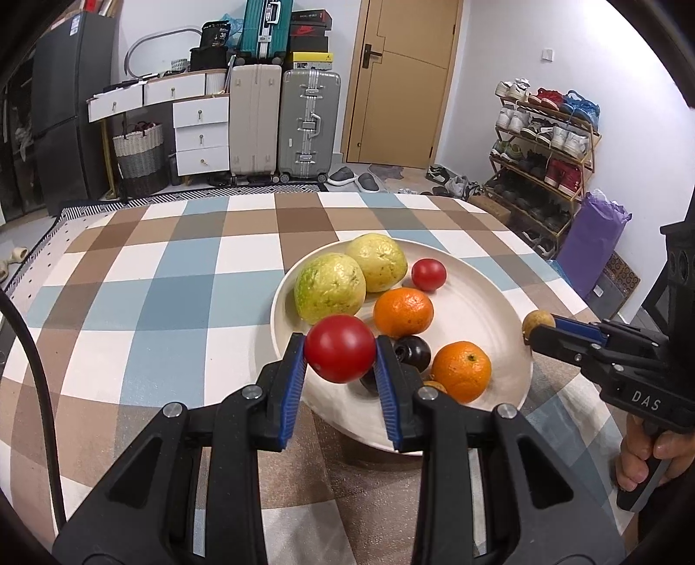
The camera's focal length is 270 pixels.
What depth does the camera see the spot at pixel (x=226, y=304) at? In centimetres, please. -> 20.1
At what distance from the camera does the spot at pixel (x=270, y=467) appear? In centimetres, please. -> 11.2
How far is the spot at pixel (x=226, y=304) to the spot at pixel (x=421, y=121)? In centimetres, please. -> 243.2
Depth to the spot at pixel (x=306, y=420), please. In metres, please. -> 0.139
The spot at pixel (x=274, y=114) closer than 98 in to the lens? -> Yes.
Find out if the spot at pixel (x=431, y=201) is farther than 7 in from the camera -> Yes.
